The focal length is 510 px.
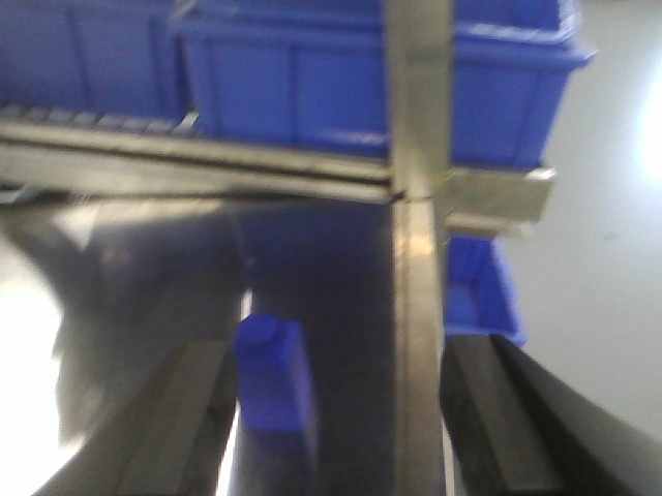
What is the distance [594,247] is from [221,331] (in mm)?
1397

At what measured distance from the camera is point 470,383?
0.097 meters

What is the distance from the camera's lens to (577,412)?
0.082 metres

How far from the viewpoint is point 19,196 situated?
0.676 meters

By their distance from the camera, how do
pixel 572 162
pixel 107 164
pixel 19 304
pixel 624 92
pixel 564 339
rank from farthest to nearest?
pixel 624 92 → pixel 572 162 → pixel 564 339 → pixel 107 164 → pixel 19 304

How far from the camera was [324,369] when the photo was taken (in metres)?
0.408

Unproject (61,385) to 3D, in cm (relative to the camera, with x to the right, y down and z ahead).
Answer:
(-21.4, 12.5, 41.5)

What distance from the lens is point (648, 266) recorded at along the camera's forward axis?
144.3 centimetres

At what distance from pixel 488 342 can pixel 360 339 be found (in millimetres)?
330

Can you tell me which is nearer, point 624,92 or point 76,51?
point 76,51

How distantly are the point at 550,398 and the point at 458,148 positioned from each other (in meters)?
0.578

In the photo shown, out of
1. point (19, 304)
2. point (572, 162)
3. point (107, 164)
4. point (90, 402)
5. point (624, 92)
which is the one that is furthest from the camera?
point (624, 92)

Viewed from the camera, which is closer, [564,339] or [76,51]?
[76,51]

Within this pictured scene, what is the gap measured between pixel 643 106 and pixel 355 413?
2426mm

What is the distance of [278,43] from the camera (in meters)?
0.588

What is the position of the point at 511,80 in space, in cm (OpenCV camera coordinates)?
(20.4, -17.0, 57.8)

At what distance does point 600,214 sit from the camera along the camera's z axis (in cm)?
166.4

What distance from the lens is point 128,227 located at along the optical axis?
0.591m

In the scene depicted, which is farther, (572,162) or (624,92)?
(624,92)

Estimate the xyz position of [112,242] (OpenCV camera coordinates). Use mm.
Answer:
(-240, 12, 572)

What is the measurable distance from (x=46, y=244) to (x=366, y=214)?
36.0 centimetres

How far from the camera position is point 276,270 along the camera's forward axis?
1.676 feet

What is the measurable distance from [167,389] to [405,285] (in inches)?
15.57
